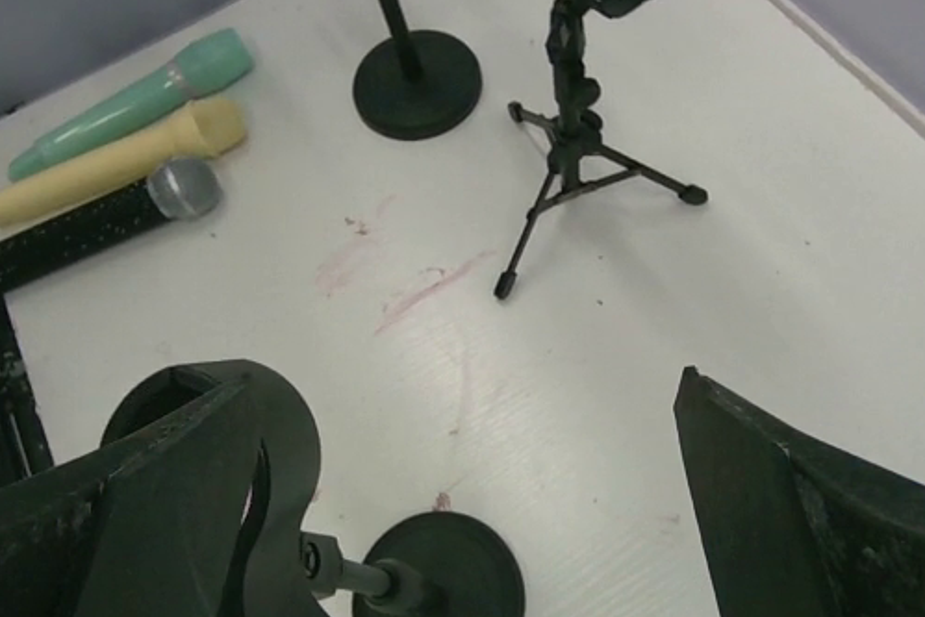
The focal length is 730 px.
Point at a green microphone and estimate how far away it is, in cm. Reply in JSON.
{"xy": [210, 62], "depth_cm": 65.1}
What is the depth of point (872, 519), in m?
0.075
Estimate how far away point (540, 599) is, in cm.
46.1
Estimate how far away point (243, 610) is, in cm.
16.9
